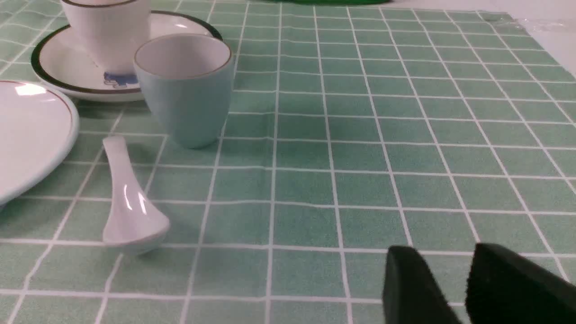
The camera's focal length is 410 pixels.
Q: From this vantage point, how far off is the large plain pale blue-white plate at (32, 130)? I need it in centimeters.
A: Estimated at 34.2 cm.
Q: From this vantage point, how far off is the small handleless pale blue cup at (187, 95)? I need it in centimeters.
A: Estimated at 29.9 cm.
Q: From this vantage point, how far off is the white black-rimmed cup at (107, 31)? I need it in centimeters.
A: Estimated at 37.2 cm.
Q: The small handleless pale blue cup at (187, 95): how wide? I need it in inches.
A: 2.6 in
